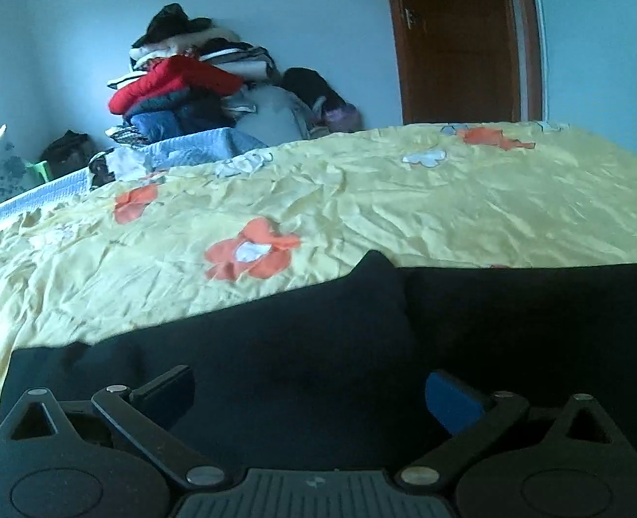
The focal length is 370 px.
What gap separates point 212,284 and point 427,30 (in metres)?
2.272

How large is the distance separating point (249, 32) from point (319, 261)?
2.227 metres

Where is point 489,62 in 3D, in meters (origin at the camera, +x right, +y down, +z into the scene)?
(1.109, -1.297, 1.941)

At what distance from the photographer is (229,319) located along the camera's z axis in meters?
0.210

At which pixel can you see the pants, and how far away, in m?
[490,328], 0.180 m

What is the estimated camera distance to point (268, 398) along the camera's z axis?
0.156m

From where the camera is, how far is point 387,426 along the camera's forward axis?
0.146 m

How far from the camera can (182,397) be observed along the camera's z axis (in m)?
0.112

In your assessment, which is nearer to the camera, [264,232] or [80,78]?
[264,232]

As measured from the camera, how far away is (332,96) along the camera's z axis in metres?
2.030

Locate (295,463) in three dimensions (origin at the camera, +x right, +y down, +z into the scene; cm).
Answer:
(-1.0, 8.7, 13.8)

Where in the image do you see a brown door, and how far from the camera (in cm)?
[456, 39], 187.9 cm

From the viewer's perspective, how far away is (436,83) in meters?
2.043

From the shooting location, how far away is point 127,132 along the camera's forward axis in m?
1.534

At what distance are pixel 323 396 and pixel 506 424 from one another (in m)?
0.091

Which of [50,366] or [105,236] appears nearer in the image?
[50,366]

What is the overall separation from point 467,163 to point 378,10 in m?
2.050

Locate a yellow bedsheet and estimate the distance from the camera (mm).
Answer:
(368, 201), 365 mm

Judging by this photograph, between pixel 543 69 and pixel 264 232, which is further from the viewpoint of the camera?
pixel 543 69

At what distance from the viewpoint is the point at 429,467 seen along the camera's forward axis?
0.202 ft
